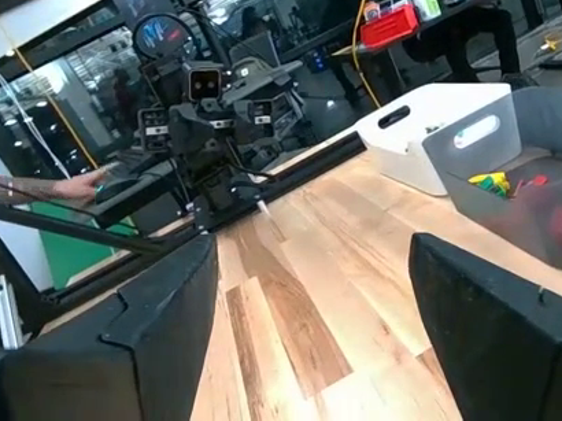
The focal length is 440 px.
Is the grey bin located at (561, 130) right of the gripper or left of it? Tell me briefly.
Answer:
Right, no doubt.
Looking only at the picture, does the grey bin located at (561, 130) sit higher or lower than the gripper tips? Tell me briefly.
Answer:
In the picture, the grey bin located at (561, 130) appears higher than the gripper tips.
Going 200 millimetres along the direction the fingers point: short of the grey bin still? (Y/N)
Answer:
Y
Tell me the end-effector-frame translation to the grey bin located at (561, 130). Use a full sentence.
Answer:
Move 281 millimetres to the right, 61 millimetres down and 343 millimetres forward.
